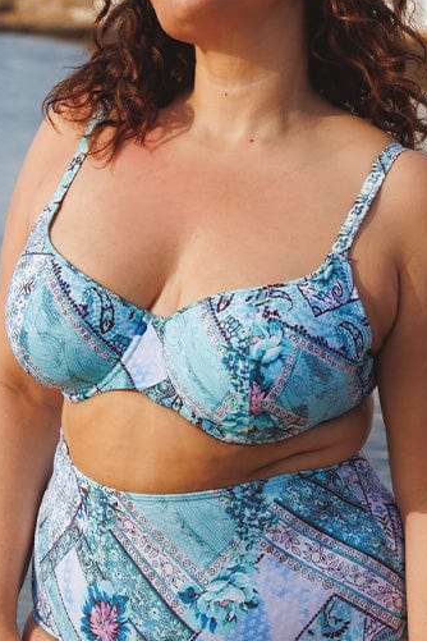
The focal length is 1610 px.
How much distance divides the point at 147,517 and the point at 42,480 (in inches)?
12.6

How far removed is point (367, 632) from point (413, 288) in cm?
49

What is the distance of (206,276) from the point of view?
2.25m

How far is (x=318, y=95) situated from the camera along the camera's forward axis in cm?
250

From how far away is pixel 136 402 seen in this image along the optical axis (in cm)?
227

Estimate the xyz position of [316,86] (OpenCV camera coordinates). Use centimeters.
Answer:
(16, -37, 253)

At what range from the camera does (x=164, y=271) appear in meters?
2.28

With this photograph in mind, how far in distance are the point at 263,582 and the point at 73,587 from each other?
0.92 feet

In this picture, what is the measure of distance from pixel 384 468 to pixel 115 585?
210 inches

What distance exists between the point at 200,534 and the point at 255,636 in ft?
0.53

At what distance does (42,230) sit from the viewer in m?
2.35

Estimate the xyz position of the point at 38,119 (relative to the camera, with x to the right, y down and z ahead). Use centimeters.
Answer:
(-345, -397, 3186)

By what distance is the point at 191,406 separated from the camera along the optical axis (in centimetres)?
221

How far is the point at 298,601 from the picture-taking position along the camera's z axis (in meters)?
2.25

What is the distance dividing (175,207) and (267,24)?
1.04 ft

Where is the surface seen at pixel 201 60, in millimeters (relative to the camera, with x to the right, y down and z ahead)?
(-18, -392, 2429)

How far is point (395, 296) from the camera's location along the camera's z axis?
2259mm

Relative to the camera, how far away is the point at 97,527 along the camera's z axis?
231cm
